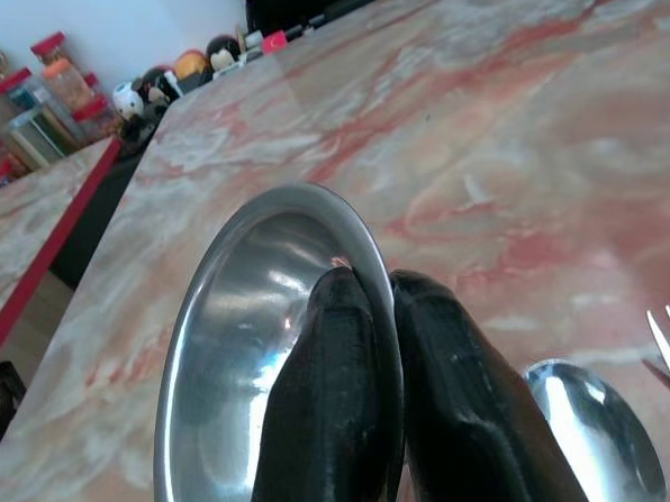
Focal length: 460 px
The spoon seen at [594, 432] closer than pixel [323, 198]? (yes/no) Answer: No.
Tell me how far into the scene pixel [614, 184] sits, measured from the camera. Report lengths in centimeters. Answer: ~23.6 cm.
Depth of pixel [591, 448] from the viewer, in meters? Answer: ~0.140 m.
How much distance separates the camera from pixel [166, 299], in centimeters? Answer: ~32.8 cm.
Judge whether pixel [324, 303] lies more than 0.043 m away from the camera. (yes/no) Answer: Yes.
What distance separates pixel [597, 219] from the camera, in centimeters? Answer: ~22.4 cm.
